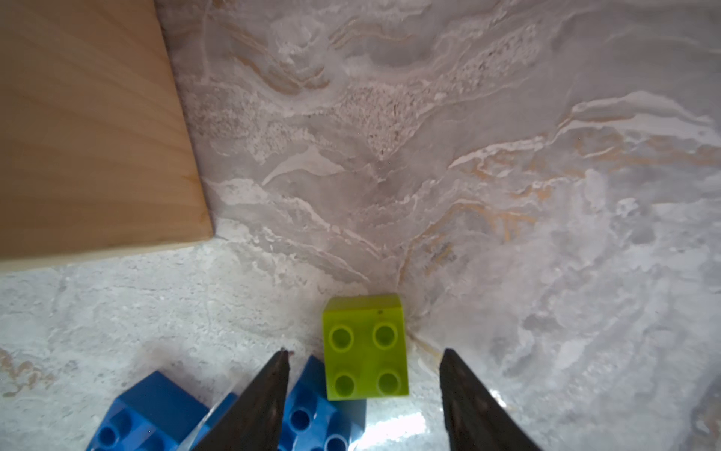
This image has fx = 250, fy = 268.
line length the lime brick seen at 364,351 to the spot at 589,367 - 0.101 m
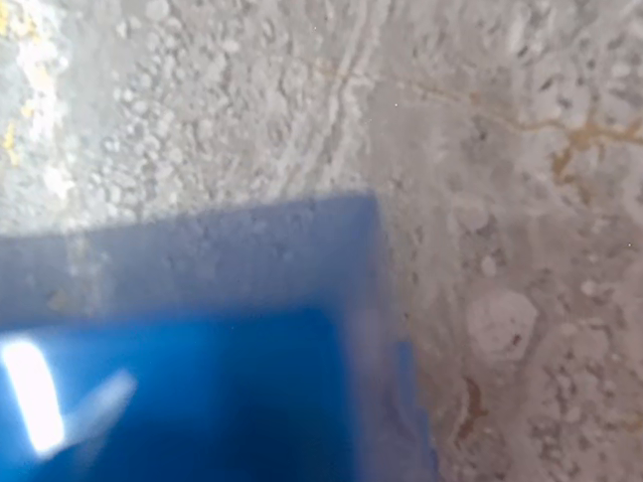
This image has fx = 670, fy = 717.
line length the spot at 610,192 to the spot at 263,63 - 0.051 m
